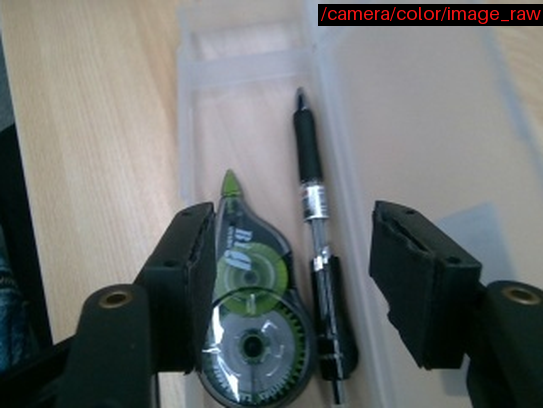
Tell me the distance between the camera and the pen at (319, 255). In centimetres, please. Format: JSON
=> {"answer_cm": 16.2}
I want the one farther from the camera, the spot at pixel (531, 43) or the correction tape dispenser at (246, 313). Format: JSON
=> {"answer": "spot at pixel (531, 43)"}
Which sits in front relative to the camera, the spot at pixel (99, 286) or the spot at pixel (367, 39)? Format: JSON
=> {"answer": "spot at pixel (99, 286)"}
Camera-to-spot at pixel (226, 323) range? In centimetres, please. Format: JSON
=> {"answer_cm": 14.9}
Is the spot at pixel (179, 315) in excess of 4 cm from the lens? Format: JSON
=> {"answer": true}
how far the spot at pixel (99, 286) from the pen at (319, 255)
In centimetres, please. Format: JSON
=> {"answer_cm": 10.4}
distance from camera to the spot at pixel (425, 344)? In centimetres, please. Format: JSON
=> {"answer_cm": 7.4}
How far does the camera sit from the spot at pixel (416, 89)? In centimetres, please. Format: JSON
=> {"answer_cm": 19.9}
